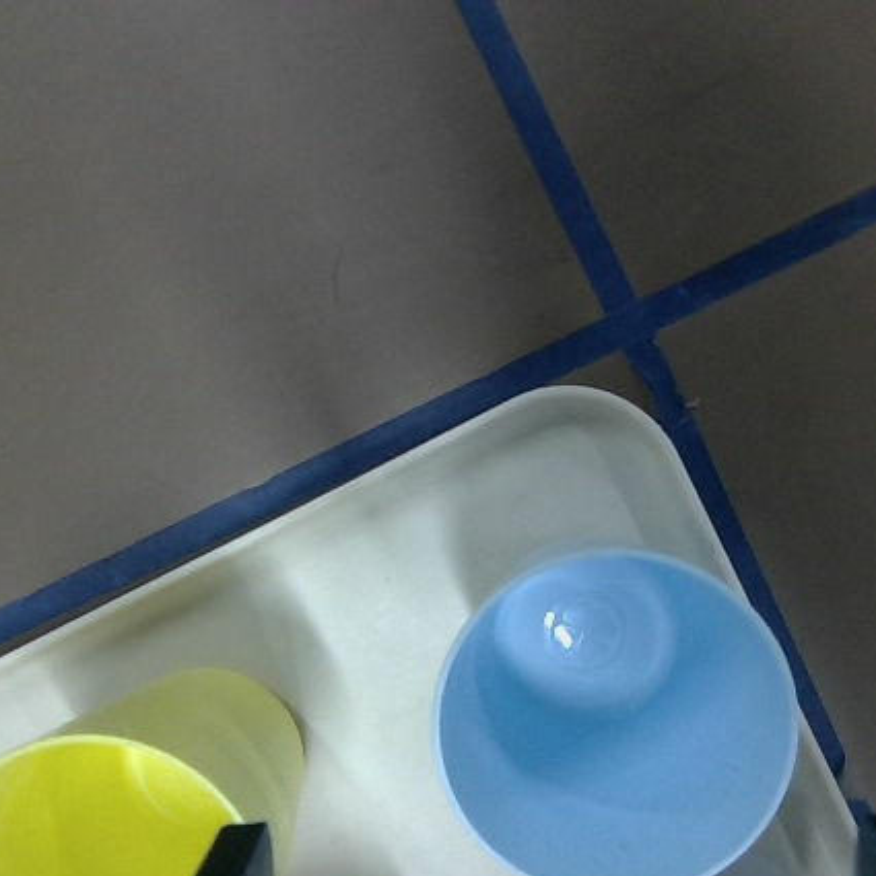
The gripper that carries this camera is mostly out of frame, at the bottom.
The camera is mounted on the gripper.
Q: From fingertips to the pale blue cup at <617, 726>, what's the distance (centimeters)? Number only.
A: 11.5
